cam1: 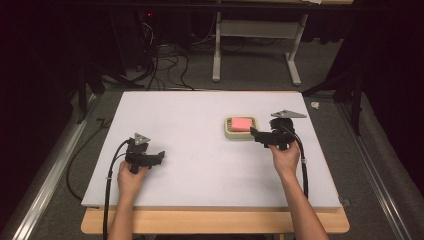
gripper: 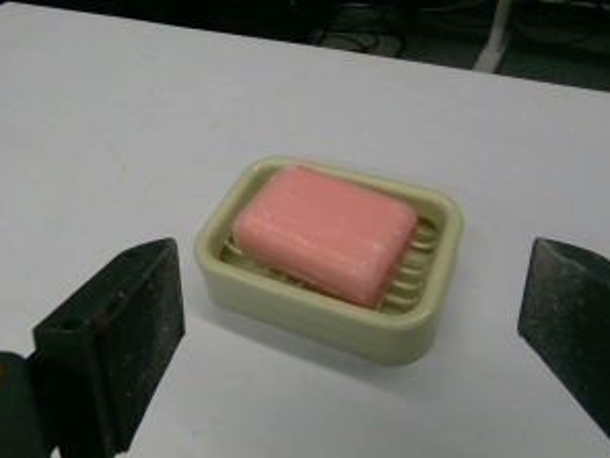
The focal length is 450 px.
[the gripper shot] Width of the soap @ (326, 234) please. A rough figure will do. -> 8 centimeters
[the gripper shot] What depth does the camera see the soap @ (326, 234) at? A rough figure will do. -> 20 centimeters
